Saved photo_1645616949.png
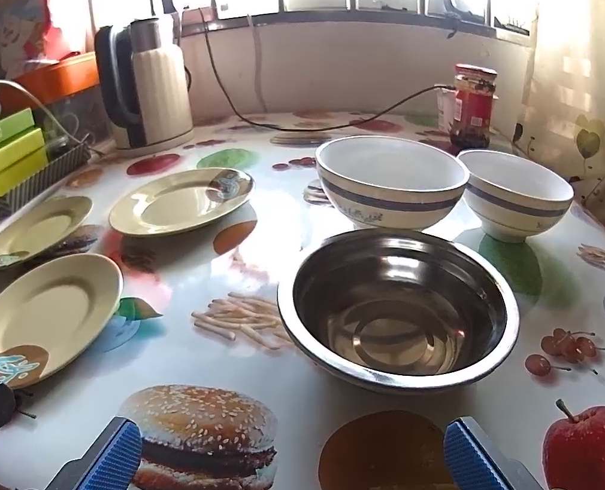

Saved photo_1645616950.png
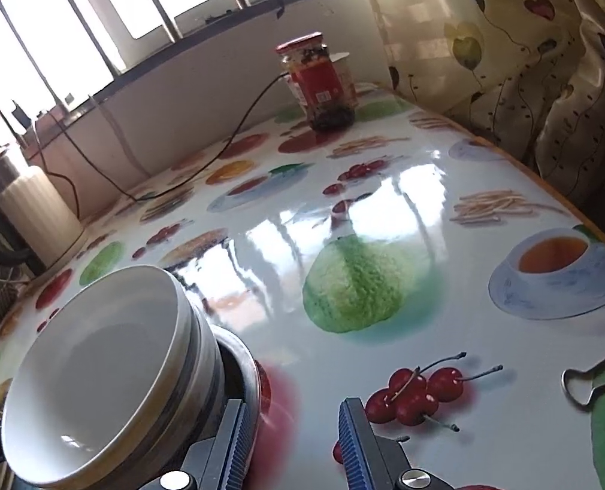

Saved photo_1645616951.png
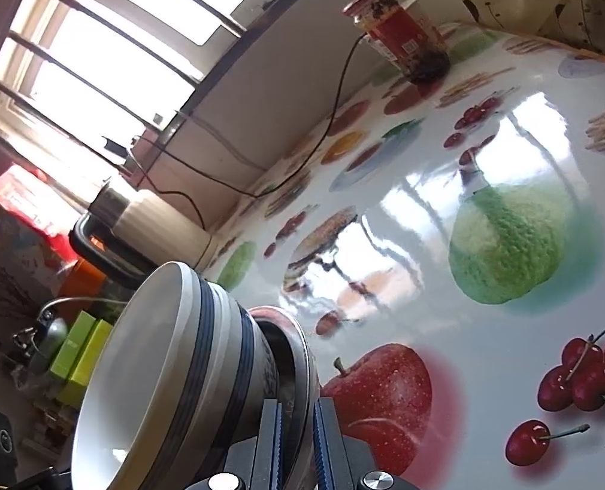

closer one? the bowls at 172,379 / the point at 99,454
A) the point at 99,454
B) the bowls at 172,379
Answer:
B
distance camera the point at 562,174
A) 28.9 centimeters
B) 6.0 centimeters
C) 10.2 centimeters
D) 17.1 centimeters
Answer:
D
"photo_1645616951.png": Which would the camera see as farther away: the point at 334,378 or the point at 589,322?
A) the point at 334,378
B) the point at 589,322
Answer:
A
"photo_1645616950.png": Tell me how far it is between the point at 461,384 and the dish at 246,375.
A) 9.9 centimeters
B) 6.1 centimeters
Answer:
A
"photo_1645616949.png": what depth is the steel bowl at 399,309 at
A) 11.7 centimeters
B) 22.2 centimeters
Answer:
B
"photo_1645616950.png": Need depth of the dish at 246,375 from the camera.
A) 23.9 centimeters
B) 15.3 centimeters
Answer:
B
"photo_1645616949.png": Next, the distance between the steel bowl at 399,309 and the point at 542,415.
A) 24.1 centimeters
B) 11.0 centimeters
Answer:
B
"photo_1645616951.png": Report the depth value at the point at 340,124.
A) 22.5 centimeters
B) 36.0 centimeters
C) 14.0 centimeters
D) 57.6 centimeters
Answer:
D
